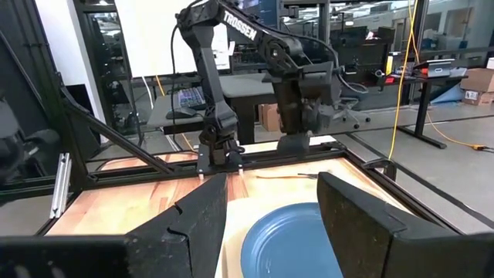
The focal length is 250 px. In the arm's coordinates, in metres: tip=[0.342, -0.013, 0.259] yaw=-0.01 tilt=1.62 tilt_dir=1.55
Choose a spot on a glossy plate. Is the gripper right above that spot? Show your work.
Glossy plate: pixel (287, 250)
Spot straight below the gripper: below the picture
Offset right in the picture ≈ 0.038 m
Offset up in the picture ≈ 0.238 m
Picture right, in the arm's axes = (cos(yaw), sin(yaw)) = (cos(-0.01), sin(-0.01)) = (1.000, -0.010)
Picture up, in the arm's axes = (-sin(yaw), cos(yaw)) = (0.010, 1.000)
Move = offset right × picture right + offset up × picture up = 0.038 × (1.000, -0.010) + 0.238 × (0.010, 1.000) = (0.040, 0.238) m
New position = tip + move = (0.342, -0.013) + (0.040, 0.238) = (0.382, 0.225) m
Length of the move = √(0.040² + 0.238²) = 0.241 m
Lined up (within 0.02 m)? 0.241 ≥ 0.02, so no
